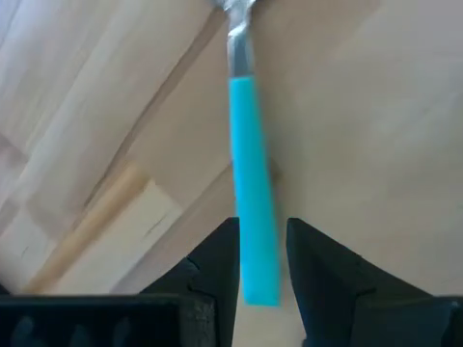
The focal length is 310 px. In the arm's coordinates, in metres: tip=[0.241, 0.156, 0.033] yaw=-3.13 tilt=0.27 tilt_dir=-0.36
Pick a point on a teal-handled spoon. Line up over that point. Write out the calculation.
Teal-handled spoon: pixel (250, 183)
Going straight down, the gripper lands at: (276, 203)
Gap right in the picture: about -0.011 m
Gap up in the picture: about 0.009 m
Picture right, in the arm's axes = (cos(yaw), sin(yaw)) = (cos(-3.13), sin(-3.13)) = (-1.000, -0.012)
Picture up, in the arm's axes = (-sin(yaw), cos(yaw)) = (0.012, -1.000)
Move = gap right * picture right + gap up * picture up = -0.011 * (-1.000, -0.012) + 0.009 * (0.012, -1.000) = (0.011, -0.009) m
Goal = tip + move = (0.241, 0.156) + (0.011, -0.009) = (0.252, 0.147) m
Distance to move = sqrt(0.011^2 + (-0.009)^2) = 0.014 m
Lined up before moving (within 0.02 m)? 0.014 < 0.02, so yes
